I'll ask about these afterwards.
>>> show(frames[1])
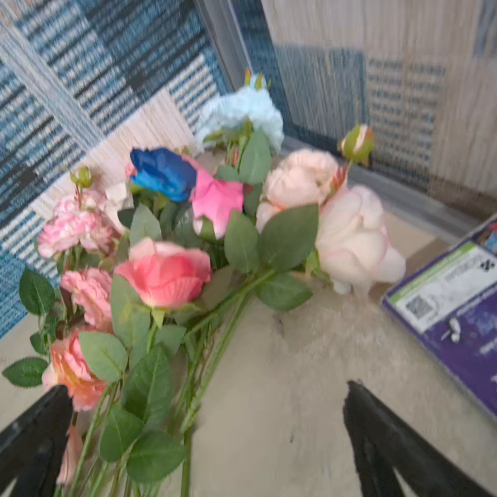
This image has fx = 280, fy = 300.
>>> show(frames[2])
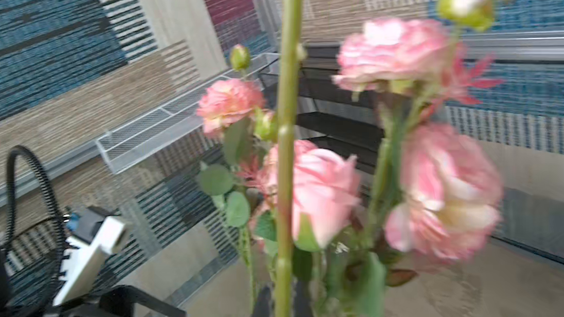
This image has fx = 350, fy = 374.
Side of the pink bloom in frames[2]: right.
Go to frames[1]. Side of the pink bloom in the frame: left.
